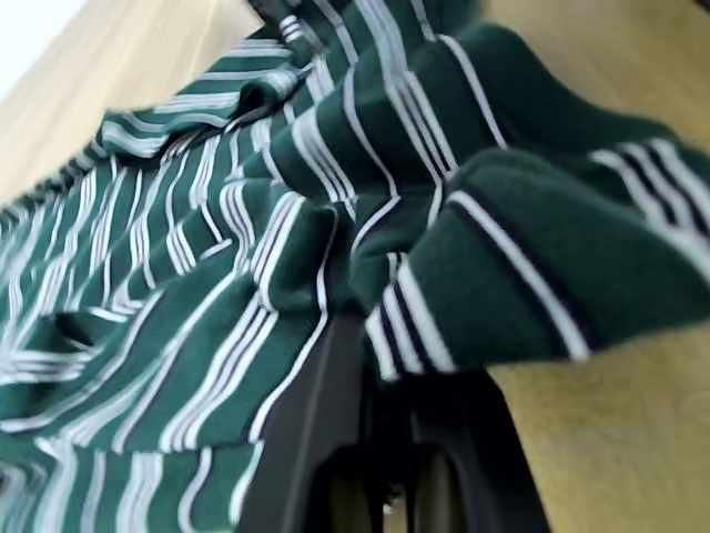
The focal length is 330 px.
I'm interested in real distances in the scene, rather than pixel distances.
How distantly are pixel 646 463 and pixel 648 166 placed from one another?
3.69 inches

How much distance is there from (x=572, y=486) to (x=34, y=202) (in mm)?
454

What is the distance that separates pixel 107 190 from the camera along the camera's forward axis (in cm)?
25.1

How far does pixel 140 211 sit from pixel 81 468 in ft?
0.498

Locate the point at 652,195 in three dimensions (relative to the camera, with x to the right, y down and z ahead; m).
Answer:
(0.094, -0.029, 0.109)

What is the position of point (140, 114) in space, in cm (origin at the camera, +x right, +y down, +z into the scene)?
(-16.3, -12.3, 24.3)

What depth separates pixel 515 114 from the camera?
5.31 inches

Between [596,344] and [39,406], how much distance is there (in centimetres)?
27.4

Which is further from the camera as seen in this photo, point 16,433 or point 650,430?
point 16,433

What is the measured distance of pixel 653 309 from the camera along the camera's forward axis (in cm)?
7.0

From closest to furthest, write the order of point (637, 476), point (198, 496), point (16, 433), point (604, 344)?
point (604, 344), point (637, 476), point (198, 496), point (16, 433)

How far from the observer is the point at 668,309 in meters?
0.070

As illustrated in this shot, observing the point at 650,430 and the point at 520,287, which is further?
the point at 650,430

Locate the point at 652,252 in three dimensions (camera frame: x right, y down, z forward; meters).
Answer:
(0.057, -0.007, 0.067)

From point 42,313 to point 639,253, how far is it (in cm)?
31.4

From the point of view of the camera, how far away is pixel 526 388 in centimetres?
11.4

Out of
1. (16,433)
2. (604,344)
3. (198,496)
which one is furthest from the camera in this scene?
(16,433)

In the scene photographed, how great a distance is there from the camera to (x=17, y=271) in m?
0.276

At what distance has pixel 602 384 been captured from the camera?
110mm

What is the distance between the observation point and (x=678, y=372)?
0.102 metres

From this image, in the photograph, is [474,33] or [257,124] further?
[257,124]

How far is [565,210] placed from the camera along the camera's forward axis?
0.233 feet

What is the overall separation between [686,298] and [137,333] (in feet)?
0.731
